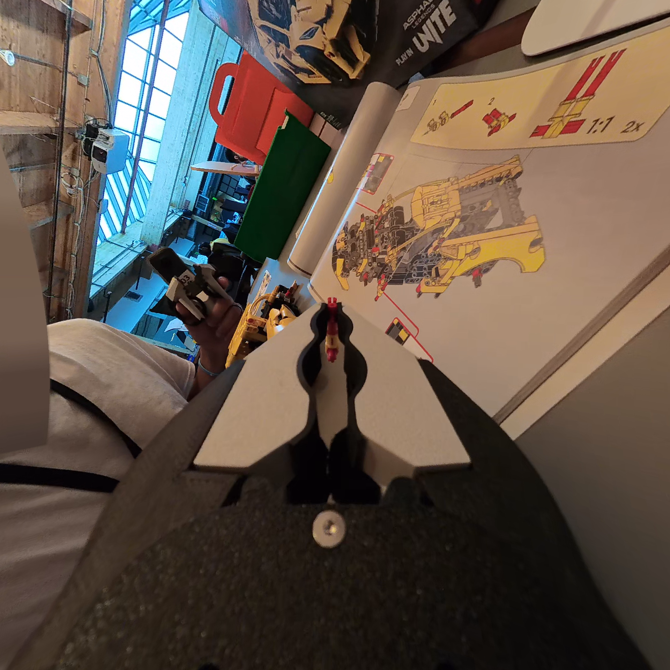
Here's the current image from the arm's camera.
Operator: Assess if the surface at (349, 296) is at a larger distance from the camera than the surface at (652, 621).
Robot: yes
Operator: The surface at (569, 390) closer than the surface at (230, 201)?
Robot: yes
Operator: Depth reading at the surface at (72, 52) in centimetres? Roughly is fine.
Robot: around 365 centimetres
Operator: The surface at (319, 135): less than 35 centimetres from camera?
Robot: no
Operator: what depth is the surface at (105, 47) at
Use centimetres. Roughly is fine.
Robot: around 374 centimetres
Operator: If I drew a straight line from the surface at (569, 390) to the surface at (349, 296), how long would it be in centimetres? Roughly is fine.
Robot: around 17 centimetres
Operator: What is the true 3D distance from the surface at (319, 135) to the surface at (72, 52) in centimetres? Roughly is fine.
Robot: around 544 centimetres
